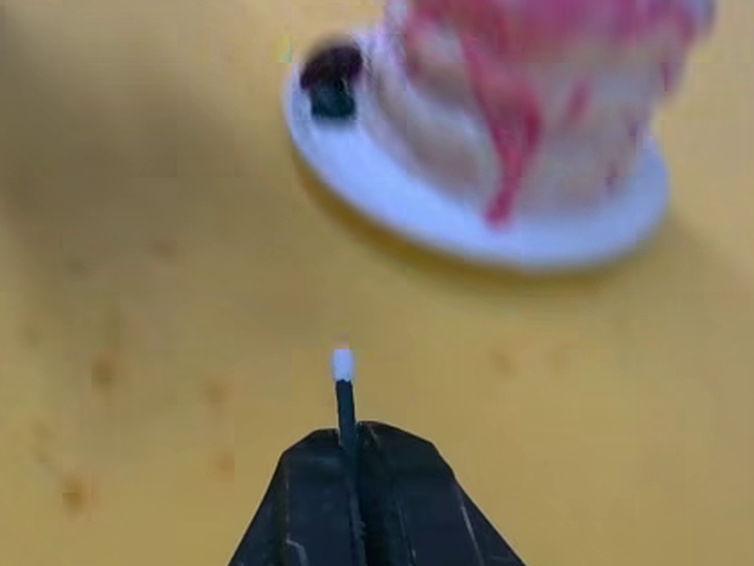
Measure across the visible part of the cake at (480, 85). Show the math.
True span ~ 7.9 cm
Opposite edges: (364, 85), (676, 85)
Span in the image = 676 - 364 = 312 px
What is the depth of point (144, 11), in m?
0.24
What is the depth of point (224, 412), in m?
0.15
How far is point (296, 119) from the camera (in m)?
0.20
